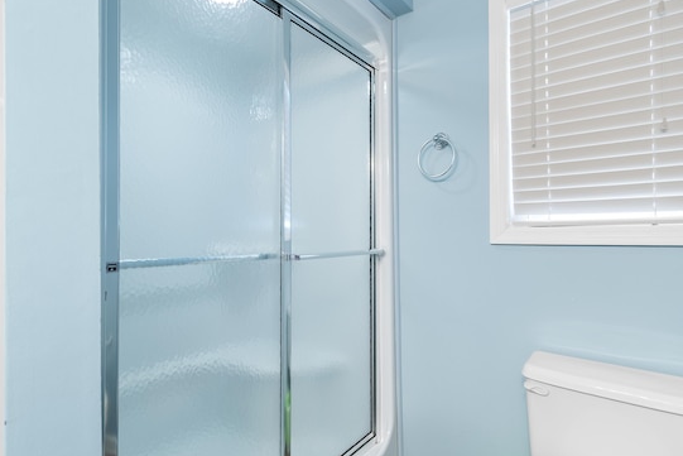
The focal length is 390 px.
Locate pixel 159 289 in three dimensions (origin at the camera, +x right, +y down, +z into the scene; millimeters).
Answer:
(-457, 157, 1013)

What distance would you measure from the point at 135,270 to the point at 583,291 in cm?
137

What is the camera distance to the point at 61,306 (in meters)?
0.74

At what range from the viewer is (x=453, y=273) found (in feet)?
5.23

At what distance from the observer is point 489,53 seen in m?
1.49

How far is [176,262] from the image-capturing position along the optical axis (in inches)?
40.3

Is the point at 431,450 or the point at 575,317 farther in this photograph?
the point at 431,450

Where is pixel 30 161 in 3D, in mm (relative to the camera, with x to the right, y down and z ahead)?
(-533, -115, 703)

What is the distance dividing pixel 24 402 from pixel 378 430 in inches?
54.8

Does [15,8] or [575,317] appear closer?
[15,8]

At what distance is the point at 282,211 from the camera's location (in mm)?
1313

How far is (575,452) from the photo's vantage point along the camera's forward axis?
1163mm

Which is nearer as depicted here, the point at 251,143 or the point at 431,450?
the point at 251,143

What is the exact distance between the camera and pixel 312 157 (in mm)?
1464

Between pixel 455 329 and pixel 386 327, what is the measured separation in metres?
0.30

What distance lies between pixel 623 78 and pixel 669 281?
2.17 feet

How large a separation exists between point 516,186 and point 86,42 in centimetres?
135

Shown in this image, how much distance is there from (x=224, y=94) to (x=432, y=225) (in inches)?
37.8

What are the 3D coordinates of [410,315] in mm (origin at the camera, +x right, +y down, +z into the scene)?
(312, 388, 1726)

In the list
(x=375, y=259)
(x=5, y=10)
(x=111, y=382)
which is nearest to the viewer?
(x=5, y=10)

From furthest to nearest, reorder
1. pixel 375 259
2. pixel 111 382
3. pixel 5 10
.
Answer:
pixel 375 259 > pixel 111 382 > pixel 5 10

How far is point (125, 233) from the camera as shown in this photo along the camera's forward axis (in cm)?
95

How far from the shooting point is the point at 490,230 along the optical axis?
1484mm
